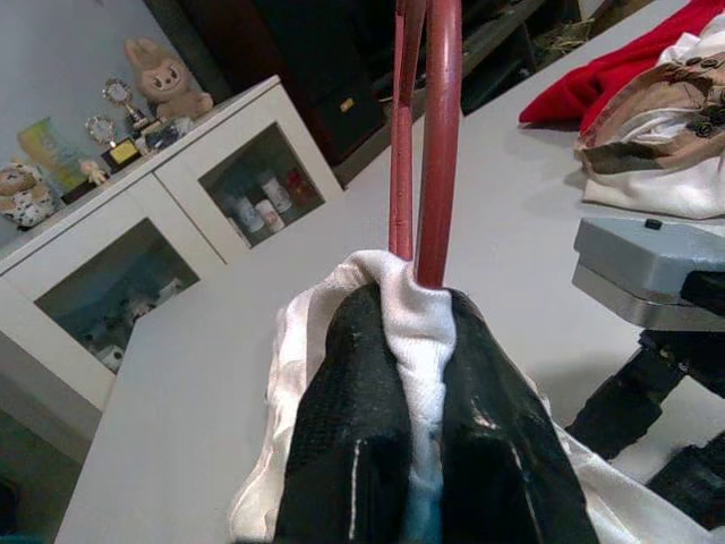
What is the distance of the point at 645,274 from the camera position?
147 millimetres

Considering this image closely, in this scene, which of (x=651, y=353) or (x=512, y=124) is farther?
(x=512, y=124)

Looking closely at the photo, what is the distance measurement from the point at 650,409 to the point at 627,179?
260mm

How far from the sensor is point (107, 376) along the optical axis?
2.874 feet

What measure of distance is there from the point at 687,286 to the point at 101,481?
50.9 cm

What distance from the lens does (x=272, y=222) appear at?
1107mm

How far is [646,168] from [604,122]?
7.5 centimetres

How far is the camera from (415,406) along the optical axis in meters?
0.06

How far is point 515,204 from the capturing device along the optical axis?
48.6 cm

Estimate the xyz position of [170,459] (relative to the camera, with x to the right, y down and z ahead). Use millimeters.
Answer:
(-179, 169, 418)

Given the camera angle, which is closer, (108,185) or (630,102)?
(630,102)

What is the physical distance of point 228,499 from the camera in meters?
0.34

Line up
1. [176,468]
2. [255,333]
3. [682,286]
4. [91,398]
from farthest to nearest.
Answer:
[91,398] > [255,333] > [176,468] > [682,286]

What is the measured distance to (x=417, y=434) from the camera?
60 mm

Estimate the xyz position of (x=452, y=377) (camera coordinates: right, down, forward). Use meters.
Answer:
(0.012, 0.014, 0.062)

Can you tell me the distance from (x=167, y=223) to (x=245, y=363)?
53.8 centimetres

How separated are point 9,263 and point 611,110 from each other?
0.91 metres

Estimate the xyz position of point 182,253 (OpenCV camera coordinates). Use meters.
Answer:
(-0.375, -0.043, 0.940)

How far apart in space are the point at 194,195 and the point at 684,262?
36.64 inches

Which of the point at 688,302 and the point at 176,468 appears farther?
the point at 176,468

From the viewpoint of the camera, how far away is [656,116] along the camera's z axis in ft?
1.25

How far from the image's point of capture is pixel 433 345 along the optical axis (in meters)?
0.07

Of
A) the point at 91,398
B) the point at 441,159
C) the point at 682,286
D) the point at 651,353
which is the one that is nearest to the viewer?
the point at 441,159
